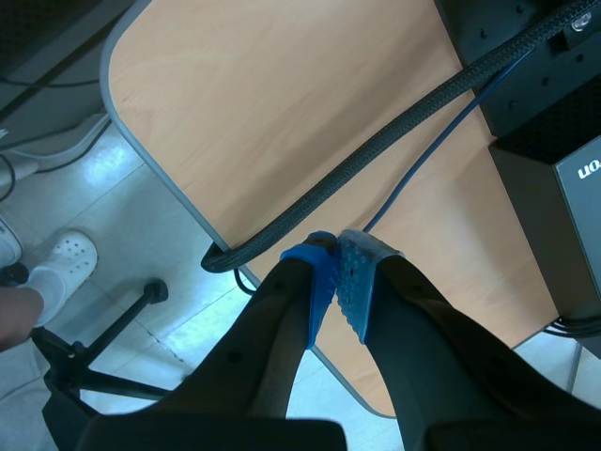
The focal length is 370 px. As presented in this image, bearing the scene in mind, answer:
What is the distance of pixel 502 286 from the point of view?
368 mm

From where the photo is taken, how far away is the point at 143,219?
1.043 meters

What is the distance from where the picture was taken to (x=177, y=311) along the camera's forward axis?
3.822 feet

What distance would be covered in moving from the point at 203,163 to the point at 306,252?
0.205 meters

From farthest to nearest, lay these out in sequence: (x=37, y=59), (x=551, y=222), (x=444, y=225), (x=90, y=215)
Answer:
(x=90, y=215), (x=37, y=59), (x=444, y=225), (x=551, y=222)

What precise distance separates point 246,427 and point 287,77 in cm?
26.7

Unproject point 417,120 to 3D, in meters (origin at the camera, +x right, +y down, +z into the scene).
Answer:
(0.082, -0.081, 0.265)

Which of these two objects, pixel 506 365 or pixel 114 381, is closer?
pixel 506 365

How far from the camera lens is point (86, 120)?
2.999 feet

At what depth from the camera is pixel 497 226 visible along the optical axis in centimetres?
34.1

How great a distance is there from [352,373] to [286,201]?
0.661 ft

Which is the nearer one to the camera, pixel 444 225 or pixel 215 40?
pixel 215 40

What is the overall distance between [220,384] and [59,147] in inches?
43.07

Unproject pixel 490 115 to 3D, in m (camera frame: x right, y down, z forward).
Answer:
(0.150, -0.095, 0.294)

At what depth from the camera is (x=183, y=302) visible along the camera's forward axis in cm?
115.6

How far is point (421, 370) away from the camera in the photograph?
8.1 cm

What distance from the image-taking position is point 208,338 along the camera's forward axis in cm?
122.0
